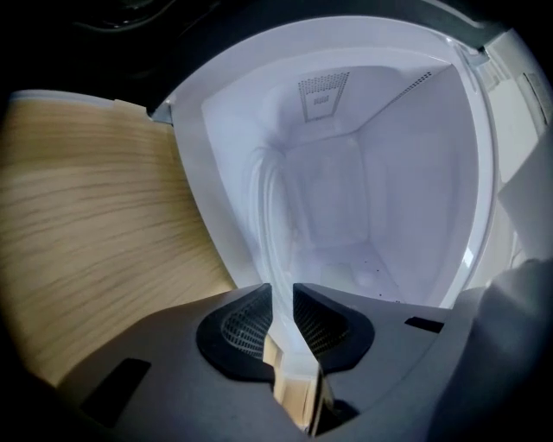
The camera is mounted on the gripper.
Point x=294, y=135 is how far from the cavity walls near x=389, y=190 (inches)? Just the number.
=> 8.2
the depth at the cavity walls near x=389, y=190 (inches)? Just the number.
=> 7.8
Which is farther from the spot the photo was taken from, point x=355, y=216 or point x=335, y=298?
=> point x=355, y=216
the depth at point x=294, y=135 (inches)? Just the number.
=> 8.8
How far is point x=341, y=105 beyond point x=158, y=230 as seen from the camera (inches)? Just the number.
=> 3.1
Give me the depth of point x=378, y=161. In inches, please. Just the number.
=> 7.9
